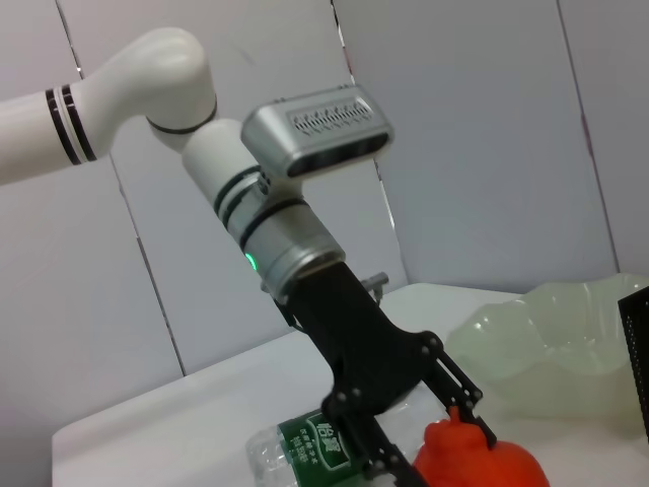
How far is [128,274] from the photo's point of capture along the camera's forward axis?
2.890ft

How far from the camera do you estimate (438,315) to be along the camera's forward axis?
2.777ft

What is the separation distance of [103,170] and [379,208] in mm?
444

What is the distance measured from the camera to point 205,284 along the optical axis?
927mm

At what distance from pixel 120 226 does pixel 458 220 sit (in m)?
0.492

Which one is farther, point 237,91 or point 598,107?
point 237,91

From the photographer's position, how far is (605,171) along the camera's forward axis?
685 millimetres

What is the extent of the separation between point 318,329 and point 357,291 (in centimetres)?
3.3

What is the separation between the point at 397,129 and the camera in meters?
0.970

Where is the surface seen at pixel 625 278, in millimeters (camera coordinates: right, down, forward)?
(280, 32, 590)

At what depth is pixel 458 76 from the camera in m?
0.825

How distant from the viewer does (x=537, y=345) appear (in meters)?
0.590

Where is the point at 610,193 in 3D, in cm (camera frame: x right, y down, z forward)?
(31.0, -5.7, 68.7)

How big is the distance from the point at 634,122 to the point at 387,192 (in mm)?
462

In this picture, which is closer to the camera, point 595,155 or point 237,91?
point 595,155

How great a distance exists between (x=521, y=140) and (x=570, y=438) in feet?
1.396

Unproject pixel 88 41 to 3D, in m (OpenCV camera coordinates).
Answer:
(-0.332, -0.279, 0.848)

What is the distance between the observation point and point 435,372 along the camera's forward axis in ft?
1.184

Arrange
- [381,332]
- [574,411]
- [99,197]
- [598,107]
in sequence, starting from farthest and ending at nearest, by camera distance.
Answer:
[99,197]
[598,107]
[574,411]
[381,332]

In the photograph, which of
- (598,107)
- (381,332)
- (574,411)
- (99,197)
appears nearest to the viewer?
(381,332)

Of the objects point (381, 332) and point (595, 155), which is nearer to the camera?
point (381, 332)

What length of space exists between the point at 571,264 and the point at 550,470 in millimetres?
396

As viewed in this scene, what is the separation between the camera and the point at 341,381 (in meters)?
0.334
